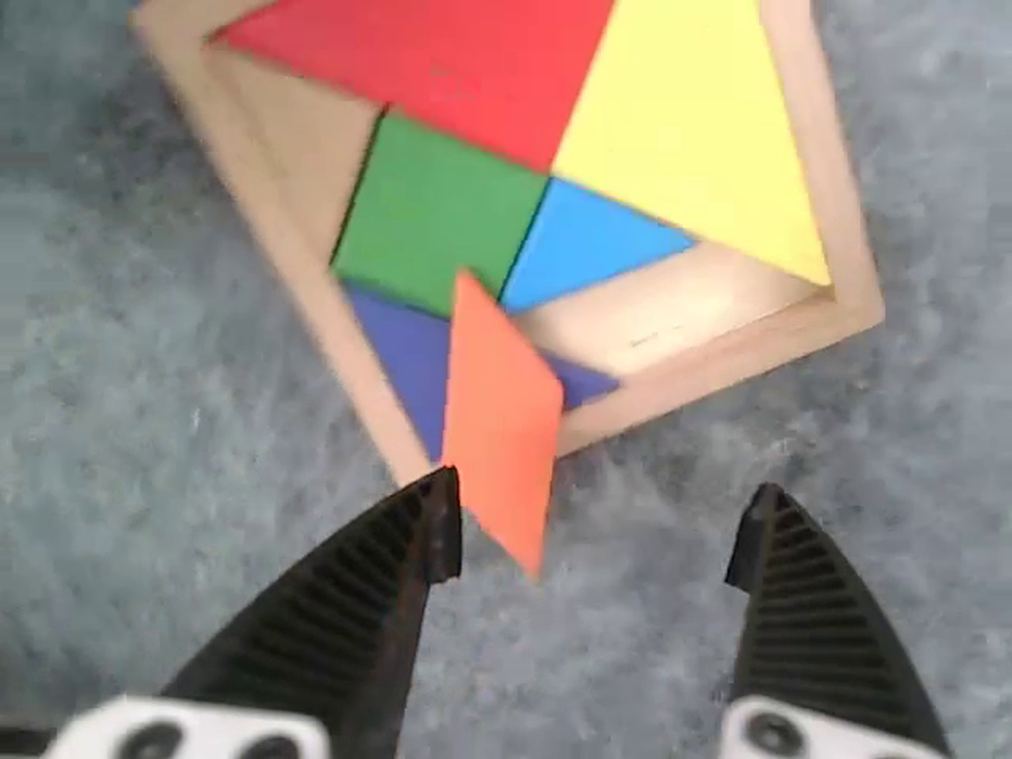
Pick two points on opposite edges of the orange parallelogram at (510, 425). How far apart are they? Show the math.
Actual size ≈ 2.5 cm
Edge pixels: (445, 420), (558, 429)
Size in pixels = √((558 - 445)² + (429 - 420)²) = 113 px
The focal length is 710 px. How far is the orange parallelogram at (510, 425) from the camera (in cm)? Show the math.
Depth = focal length × actual size / size in pixels = 710 × 2.5 / 113 = 15.7 cm
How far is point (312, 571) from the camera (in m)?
0.10
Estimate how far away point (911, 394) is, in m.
0.18
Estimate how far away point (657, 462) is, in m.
0.18
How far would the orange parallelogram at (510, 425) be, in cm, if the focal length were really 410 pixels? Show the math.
Depth = focal length × actual size / size in pixels = 410 × 2.5 / 113 = 9.1 cm
